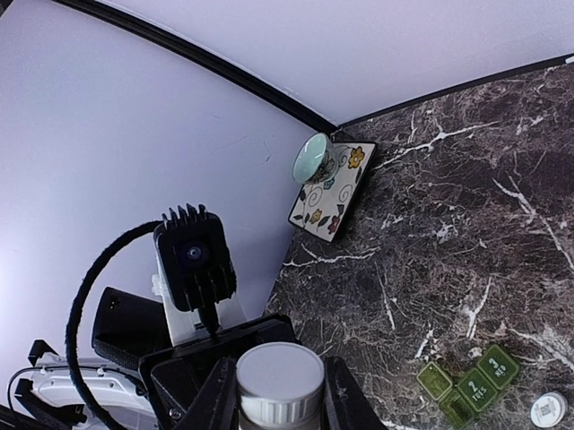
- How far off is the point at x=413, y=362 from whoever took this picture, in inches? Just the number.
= 12.5
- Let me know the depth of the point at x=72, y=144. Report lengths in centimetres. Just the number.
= 55.6
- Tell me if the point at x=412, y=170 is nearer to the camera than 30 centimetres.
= nope
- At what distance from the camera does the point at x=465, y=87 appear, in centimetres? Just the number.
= 40.3
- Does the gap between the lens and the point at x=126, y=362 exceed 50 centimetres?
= nope
